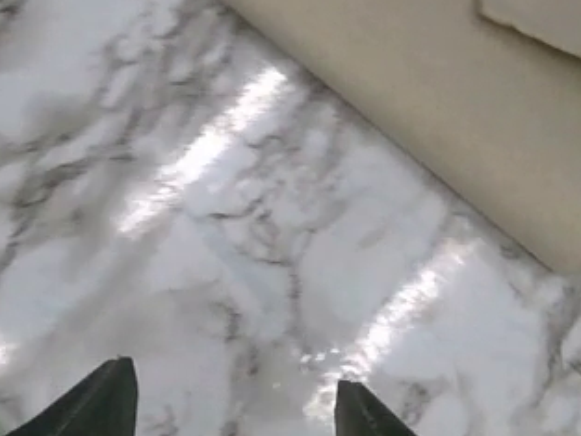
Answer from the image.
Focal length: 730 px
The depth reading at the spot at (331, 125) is 37 centimetres.
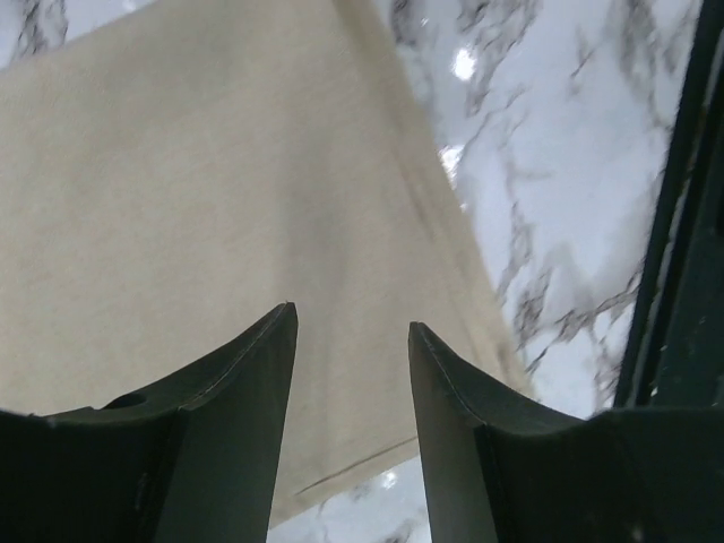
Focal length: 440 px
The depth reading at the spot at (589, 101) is 23 centimetres.
